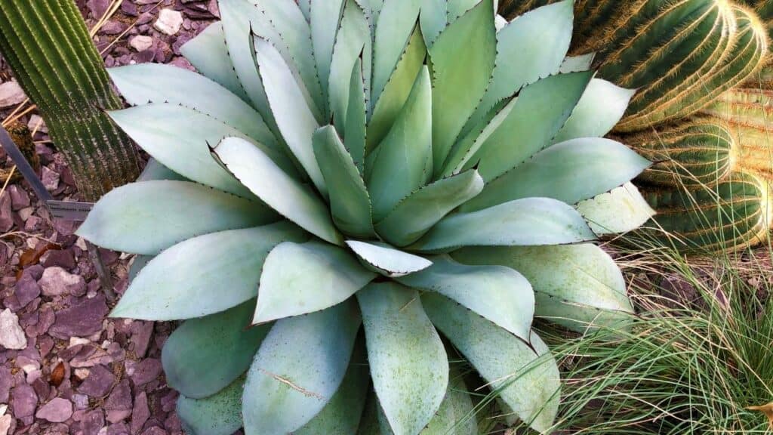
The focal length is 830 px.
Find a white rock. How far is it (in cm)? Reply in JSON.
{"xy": [60, 282], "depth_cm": 115.2}
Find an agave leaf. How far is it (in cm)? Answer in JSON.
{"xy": [165, 216], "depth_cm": 88.6}
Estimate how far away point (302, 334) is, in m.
0.853
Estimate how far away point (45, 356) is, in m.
1.108
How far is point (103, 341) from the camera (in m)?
1.123
